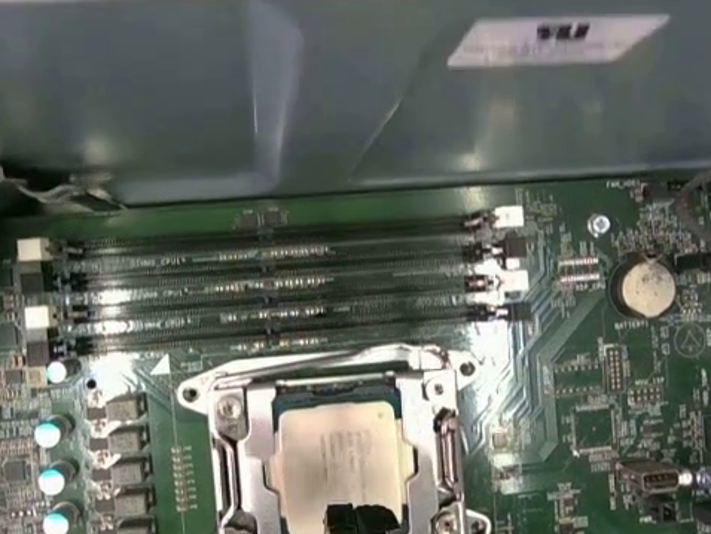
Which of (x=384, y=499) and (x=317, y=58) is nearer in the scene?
(x=317, y=58)

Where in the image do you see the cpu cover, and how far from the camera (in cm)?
[449,448], 19.6 cm

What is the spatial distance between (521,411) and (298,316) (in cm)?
8.5

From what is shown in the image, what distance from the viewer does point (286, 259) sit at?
0.20m

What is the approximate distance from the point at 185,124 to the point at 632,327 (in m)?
0.17

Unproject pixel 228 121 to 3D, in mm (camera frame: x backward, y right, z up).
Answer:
(-128, -27, 31)

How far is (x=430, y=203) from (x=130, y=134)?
0.348 feet

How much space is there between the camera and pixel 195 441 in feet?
0.62

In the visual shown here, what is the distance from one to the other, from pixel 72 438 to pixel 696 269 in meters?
0.23

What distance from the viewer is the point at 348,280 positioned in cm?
19.9

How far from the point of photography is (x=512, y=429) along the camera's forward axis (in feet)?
0.68

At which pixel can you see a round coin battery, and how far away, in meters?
[640,287], 0.210 meters

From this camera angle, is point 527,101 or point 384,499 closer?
point 527,101

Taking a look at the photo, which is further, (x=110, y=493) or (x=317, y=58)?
(x=110, y=493)

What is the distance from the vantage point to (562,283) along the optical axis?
0.696ft

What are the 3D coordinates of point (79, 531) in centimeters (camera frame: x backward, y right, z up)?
(-18.2, -9.0, -8.7)

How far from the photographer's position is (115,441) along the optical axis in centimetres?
17.9

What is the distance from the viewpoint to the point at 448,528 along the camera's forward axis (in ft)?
0.64

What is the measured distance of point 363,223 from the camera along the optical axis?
20.1 centimetres
